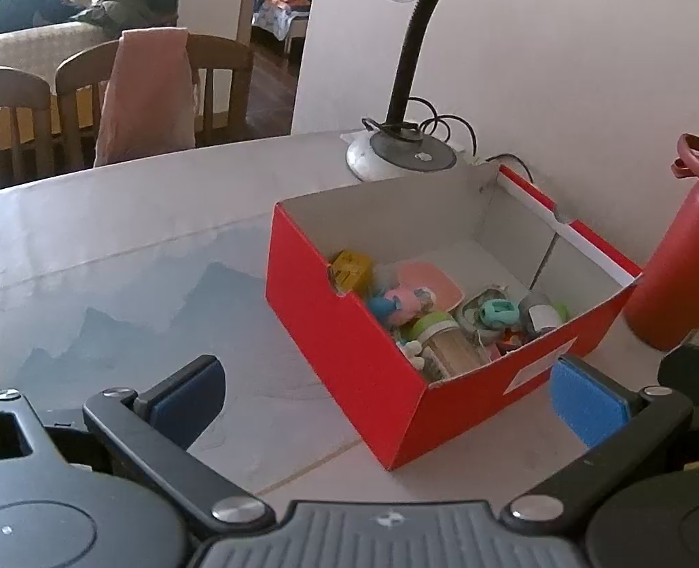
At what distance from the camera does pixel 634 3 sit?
54.2cm

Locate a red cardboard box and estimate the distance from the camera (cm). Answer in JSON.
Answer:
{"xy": [462, 397], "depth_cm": 32.9}

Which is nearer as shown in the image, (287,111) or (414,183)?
(414,183)

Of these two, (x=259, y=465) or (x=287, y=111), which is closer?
(x=259, y=465)

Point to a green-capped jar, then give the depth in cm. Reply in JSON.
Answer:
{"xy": [447, 338], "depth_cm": 42.1}

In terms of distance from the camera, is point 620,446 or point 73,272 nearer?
point 620,446

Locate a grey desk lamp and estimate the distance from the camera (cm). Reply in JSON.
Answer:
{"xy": [421, 13], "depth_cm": 58.9}

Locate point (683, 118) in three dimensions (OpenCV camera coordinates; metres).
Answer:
(0.445, -0.214, 0.549)

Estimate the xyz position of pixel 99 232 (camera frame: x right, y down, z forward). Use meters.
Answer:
(-0.271, -0.051, 0.503)

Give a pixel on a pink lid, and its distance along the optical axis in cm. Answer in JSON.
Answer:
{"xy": [428, 280], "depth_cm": 49.3}

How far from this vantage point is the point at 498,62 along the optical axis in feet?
2.50

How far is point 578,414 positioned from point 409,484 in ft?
0.86

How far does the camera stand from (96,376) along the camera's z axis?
374 mm

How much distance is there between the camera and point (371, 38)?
38.66 inches

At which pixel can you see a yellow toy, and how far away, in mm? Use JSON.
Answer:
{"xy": [352, 270], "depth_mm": 469}

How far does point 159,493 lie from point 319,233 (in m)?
0.40

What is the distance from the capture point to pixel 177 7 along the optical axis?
176.9cm

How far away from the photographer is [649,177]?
0.62 m

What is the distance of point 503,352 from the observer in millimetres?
458

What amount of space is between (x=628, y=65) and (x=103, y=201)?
709mm

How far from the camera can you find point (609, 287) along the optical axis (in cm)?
45.1

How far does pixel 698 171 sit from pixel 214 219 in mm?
504
